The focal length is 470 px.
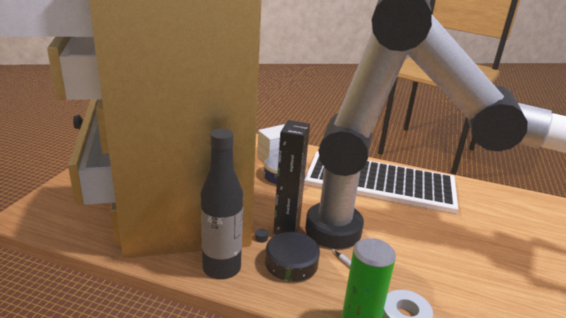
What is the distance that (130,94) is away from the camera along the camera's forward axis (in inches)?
24.08

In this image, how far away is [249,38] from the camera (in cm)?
60.9

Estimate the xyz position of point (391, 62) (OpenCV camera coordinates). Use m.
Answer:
(0.149, -0.132, 0.642)

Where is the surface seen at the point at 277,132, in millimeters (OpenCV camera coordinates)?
(-12, -56, 1011)

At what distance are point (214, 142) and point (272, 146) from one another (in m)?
0.385

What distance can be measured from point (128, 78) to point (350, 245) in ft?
1.444

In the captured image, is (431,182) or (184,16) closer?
(184,16)

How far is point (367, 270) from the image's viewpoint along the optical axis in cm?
57.1

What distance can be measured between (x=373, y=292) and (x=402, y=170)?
0.467 meters

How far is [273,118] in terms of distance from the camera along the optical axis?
2.781 metres

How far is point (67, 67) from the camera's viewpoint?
1.954 ft

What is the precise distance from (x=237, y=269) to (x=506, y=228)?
50.9 cm

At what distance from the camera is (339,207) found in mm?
768

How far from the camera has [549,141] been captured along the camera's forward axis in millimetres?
679

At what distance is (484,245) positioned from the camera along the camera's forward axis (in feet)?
2.702

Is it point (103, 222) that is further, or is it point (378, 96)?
point (103, 222)

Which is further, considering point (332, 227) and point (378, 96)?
point (332, 227)

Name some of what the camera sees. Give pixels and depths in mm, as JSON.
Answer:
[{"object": "keyboard", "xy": [398, 185], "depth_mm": 950}, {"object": "box", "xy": [290, 176], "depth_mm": 739}, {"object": "can", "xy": [292, 257], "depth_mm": 711}, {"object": "cap", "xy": [261, 235], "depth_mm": 786}]
